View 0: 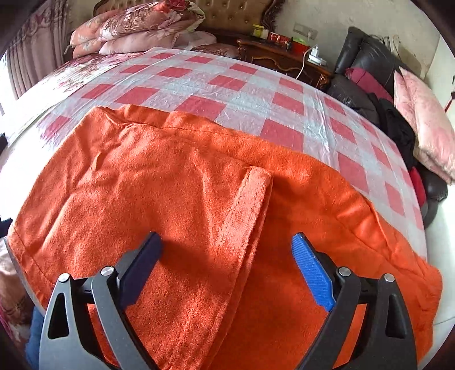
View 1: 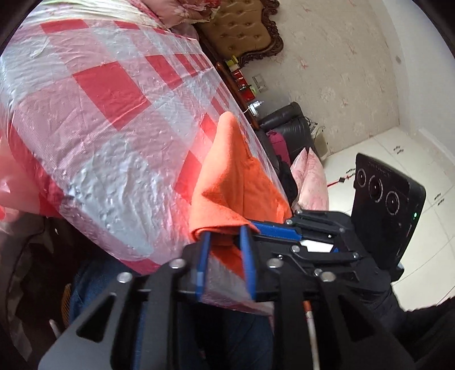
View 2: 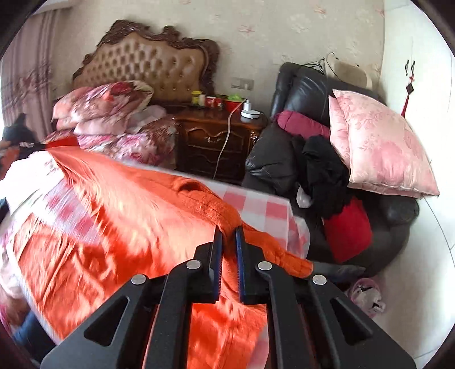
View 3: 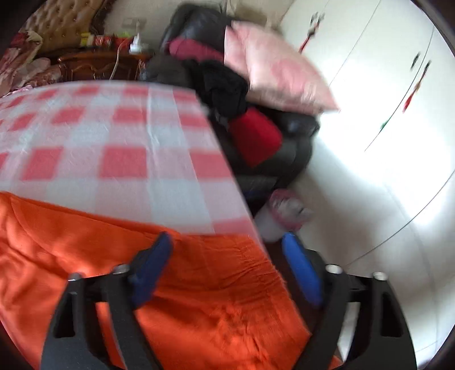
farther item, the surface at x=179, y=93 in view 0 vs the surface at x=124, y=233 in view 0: The surface at x=179, y=93 in view 0.
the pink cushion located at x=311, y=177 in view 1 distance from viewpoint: 120.9 cm.
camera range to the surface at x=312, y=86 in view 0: 82.3 cm.
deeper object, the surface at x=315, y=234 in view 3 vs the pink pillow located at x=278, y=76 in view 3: The surface at x=315, y=234 in view 3.
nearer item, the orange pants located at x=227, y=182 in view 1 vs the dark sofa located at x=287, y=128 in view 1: The orange pants.
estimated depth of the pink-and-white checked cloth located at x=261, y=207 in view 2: 43.7 cm.
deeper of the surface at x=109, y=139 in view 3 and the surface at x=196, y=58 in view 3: The surface at x=196, y=58 in view 3.
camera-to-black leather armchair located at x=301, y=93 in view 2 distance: 87.3 cm.
